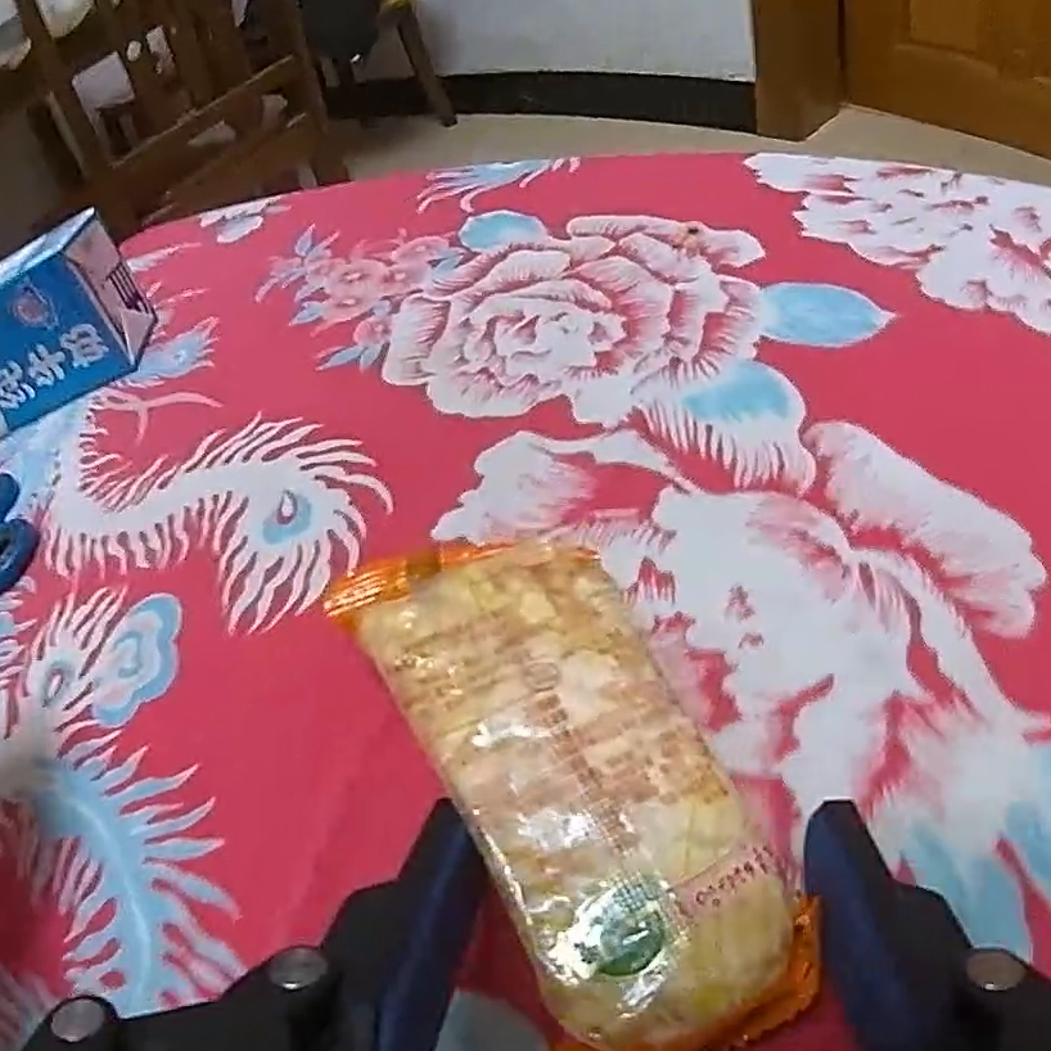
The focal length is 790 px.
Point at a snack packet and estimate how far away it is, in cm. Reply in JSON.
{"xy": [671, 942], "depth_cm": 10.4}
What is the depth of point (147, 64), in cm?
63.5
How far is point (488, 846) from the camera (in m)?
0.111
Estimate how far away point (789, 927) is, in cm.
11.0
